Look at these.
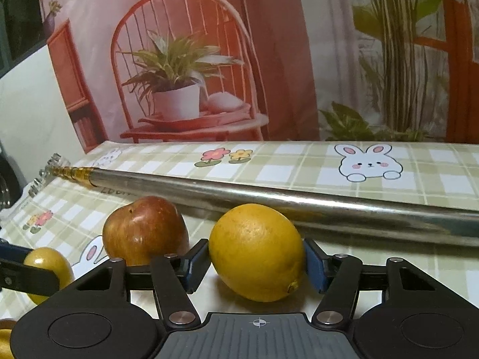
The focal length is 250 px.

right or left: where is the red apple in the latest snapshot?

left

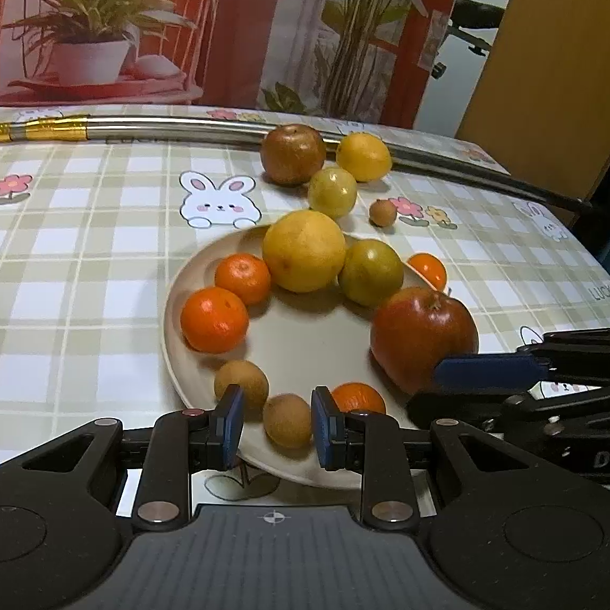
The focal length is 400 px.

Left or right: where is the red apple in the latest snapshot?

right

